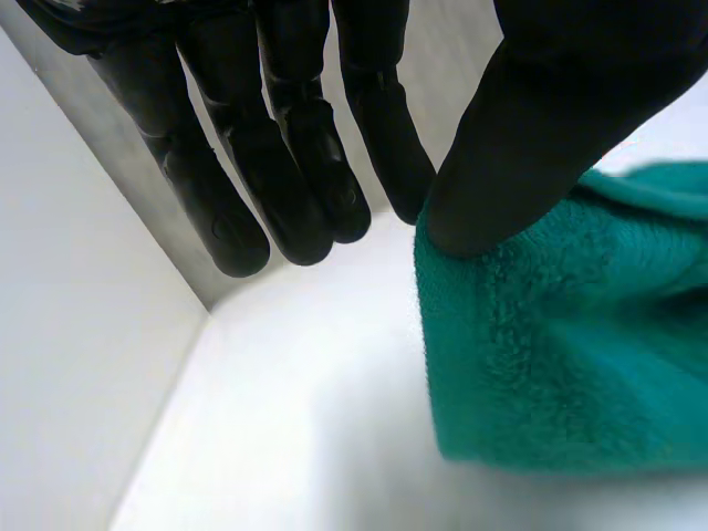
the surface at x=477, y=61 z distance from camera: 673 millimeters
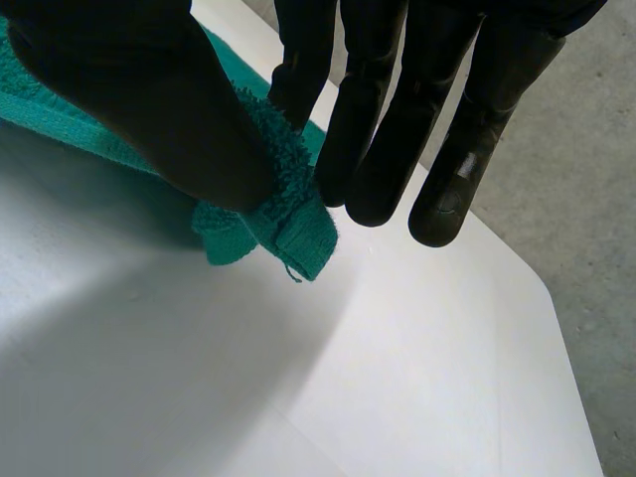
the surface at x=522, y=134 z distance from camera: 581 millimeters
